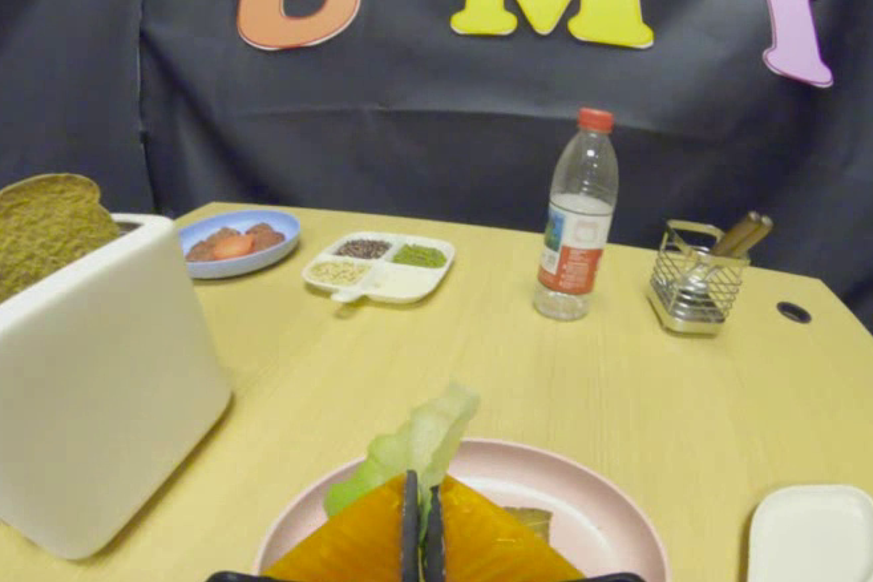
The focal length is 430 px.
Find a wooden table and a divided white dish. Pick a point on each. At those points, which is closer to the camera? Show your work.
Wooden table: pixel (508, 375), depth ~ 35.5 cm
Divided white dish: pixel (379, 267), depth ~ 50.3 cm
Compare the depths: 35.5 < 50.3
Answer: wooden table
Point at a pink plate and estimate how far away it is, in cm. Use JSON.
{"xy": [593, 514], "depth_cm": 20.5}
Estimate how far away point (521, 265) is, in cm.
56.8
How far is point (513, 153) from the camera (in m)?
0.718
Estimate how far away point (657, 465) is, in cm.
25.4
